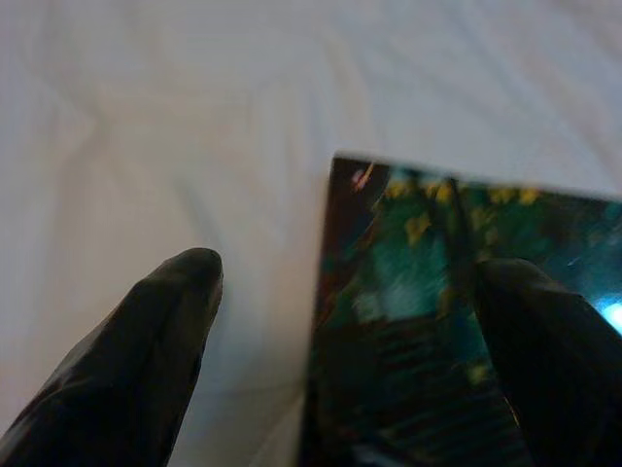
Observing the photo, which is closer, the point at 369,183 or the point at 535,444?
the point at 535,444

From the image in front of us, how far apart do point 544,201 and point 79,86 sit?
18.4cm

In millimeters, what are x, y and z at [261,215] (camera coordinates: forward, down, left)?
(134, -7, 18)

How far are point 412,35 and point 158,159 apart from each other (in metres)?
0.131

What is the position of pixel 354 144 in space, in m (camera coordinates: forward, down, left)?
(0.152, -0.034, -0.015)

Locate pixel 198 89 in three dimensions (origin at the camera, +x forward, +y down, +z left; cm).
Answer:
(15.8, -5.8, 4.6)

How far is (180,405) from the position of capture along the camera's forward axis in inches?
2.91

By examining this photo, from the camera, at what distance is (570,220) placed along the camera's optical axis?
0.483 feet

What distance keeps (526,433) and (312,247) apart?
75 millimetres

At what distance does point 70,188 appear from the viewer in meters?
0.132

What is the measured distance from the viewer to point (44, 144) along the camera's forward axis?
5.50 inches

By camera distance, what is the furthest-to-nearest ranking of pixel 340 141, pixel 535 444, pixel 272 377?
1. pixel 340 141
2. pixel 272 377
3. pixel 535 444

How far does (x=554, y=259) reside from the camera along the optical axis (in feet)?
0.454

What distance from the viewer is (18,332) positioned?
10.8 centimetres

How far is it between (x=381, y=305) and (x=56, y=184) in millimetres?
114

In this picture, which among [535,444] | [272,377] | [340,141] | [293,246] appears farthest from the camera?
[340,141]

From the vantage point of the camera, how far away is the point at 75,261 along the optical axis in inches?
4.73

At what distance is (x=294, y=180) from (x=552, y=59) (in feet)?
0.483

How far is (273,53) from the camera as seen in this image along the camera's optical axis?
0.564 feet

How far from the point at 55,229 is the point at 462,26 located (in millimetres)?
197

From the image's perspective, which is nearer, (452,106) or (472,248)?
(472,248)

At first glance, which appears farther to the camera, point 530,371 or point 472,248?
point 472,248

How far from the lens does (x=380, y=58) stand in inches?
7.01
